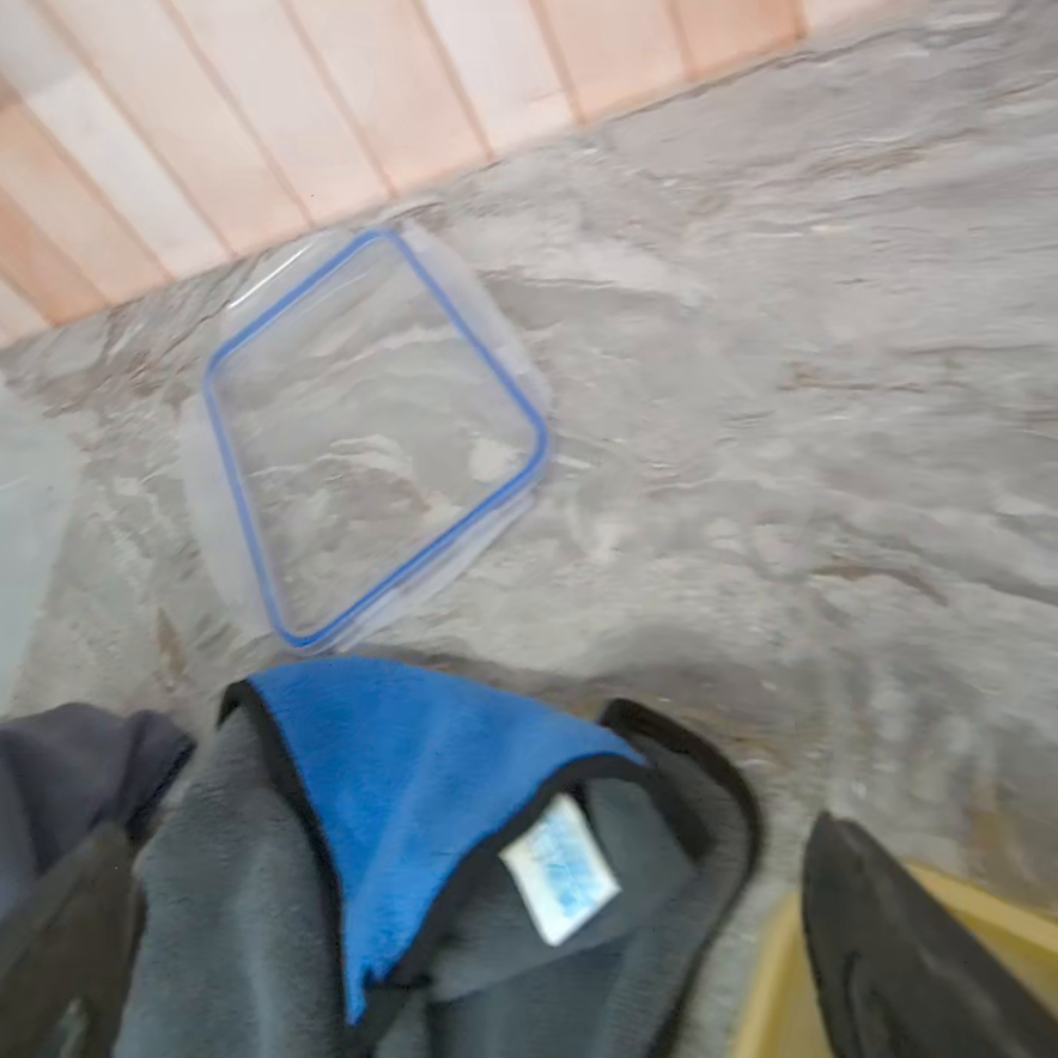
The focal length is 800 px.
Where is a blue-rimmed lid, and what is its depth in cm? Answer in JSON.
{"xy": [371, 396], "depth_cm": 44.8}
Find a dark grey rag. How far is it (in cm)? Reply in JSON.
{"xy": [67, 770], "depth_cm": 31.4}
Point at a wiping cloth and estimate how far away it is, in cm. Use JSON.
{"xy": [363, 995], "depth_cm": 24.1}
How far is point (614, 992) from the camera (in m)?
0.223
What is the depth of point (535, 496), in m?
0.359
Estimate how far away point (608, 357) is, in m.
0.385
